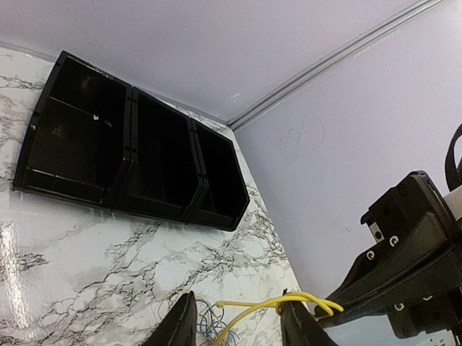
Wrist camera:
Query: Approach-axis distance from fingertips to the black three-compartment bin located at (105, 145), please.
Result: Roughly 21.6 cm
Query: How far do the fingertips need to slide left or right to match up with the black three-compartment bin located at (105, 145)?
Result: 17.3 cm to the left
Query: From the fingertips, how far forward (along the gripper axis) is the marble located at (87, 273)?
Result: Roughly 9.3 cm
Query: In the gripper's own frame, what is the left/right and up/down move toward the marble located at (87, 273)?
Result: 16.3 cm to the left; 10.0 cm down
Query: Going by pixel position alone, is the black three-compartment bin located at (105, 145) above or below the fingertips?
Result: Above
